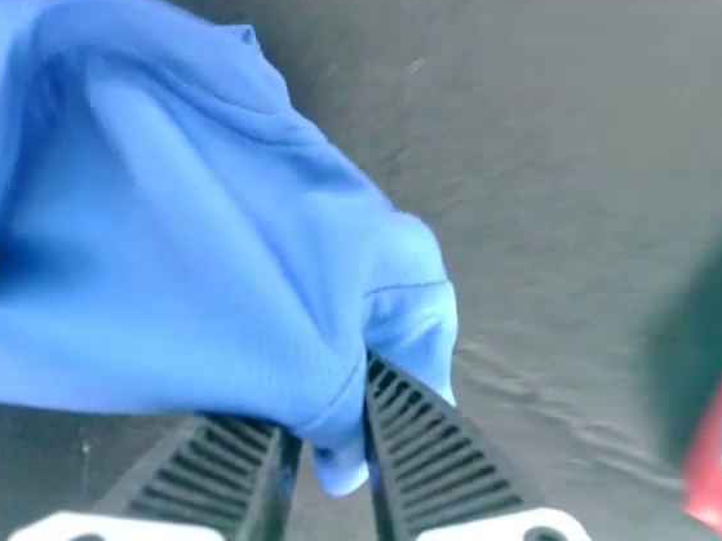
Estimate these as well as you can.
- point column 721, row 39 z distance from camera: 258 millimeters
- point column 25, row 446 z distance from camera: 236 millimeters
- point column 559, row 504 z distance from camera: 251 millimeters
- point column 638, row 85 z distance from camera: 255 millimeters
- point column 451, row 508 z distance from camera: 85 millimeters
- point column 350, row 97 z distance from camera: 245 millimeters
